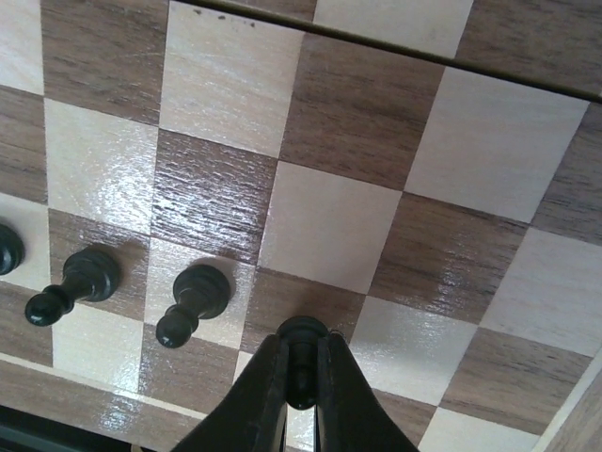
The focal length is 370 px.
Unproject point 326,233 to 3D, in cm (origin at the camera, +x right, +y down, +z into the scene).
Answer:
(0.6, 0.2, 9.4)

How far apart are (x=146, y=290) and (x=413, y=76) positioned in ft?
0.299

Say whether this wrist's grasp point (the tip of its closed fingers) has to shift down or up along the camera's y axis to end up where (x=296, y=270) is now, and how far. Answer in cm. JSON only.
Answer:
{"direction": "up", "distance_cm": 2.2}

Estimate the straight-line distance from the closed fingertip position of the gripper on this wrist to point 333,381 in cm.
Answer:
2.9

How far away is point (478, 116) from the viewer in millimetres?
80

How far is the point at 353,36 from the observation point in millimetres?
78

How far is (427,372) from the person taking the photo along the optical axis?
0.343 feet

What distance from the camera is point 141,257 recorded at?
104 millimetres

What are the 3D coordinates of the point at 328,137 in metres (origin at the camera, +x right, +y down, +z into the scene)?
(0.006, -0.020, 0.086)

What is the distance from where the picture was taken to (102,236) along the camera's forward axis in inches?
4.08

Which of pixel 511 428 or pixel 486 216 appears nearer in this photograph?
pixel 486 216

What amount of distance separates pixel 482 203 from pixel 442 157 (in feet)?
0.049

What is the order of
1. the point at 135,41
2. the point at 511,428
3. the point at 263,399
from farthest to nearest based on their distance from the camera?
1. the point at 511,428
2. the point at 135,41
3. the point at 263,399

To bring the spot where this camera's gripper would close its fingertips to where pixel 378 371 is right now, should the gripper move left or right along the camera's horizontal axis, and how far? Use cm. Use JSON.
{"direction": "right", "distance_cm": 2.1}

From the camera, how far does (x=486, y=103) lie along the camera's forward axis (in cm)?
7.9

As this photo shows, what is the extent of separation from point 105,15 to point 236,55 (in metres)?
0.032

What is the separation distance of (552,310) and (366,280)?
0.156 feet

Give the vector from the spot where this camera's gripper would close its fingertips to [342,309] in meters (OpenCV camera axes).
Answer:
(0.010, -0.011, 0.006)

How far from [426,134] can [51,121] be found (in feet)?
0.306

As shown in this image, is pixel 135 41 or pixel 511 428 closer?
pixel 135 41

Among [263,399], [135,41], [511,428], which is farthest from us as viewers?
[511,428]

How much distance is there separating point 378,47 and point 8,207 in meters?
0.109

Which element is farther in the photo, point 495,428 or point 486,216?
point 495,428

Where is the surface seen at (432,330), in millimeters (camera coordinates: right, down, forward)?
(35, 28, 100)

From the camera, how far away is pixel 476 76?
0.077 m

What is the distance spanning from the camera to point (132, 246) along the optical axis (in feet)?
0.339

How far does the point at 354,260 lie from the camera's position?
0.096 m
